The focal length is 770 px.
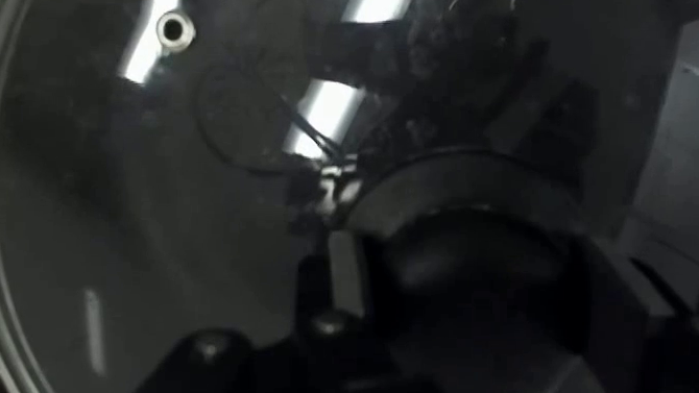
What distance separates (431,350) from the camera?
0.155 meters

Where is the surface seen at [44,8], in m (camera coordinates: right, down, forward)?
(-0.080, -0.049, 0.198)

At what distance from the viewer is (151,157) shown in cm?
21.3

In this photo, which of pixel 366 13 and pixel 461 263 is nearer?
pixel 461 263

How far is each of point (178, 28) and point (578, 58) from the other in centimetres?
10.9

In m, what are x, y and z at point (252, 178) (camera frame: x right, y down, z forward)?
(-0.027, -0.005, 0.214)

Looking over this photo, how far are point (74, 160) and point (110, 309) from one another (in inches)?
1.68

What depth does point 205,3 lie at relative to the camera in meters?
0.207

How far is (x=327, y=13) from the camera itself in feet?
0.686

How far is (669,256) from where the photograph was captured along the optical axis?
0.214 metres

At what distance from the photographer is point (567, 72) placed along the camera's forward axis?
210 millimetres

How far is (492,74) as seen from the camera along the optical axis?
0.212m

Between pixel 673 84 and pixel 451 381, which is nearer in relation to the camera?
pixel 451 381

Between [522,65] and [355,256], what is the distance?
88mm

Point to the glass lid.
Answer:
(428, 73)

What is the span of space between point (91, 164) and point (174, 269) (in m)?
0.037

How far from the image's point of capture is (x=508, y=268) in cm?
15.3
